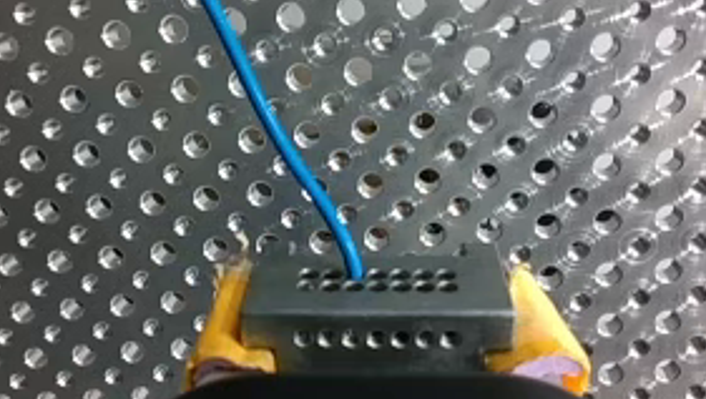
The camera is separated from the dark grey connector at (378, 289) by 5.2 inches.
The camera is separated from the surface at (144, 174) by 10.8 inches.
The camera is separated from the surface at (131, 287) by 11.4 inches.
